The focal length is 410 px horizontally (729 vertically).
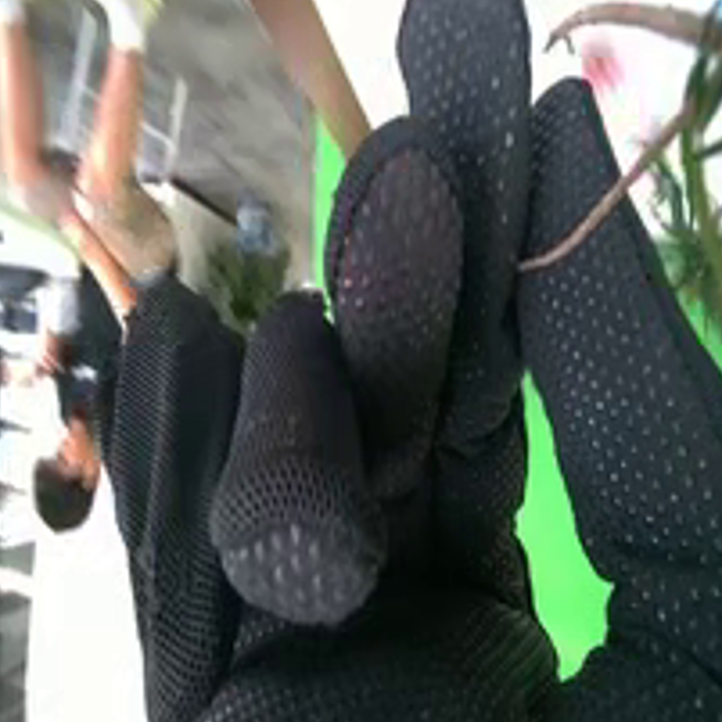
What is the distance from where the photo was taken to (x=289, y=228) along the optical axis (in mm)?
3290

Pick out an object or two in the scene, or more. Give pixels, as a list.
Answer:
- sprig (601,213)

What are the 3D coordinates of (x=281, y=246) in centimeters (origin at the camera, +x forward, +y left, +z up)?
(314.4, 61.7, 50.5)

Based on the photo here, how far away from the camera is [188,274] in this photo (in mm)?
2905

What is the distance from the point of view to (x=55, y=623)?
2963 millimetres

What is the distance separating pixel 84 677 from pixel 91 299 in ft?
6.746

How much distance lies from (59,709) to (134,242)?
2.489 meters

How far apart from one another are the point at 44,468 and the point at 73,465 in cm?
12.3

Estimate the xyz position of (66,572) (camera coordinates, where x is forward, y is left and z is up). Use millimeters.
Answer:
(2955, 2169, -878)

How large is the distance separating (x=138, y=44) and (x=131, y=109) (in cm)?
13.5

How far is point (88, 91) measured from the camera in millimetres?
1939

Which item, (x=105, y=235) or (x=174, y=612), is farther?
(x=105, y=235)

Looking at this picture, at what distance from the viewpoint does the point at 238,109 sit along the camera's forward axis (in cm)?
215.7

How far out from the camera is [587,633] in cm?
115.0

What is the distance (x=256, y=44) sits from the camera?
1.795m

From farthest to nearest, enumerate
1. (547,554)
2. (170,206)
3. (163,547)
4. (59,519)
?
(170,206), (59,519), (547,554), (163,547)

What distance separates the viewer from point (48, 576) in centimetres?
298.5

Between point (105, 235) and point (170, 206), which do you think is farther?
point (170, 206)
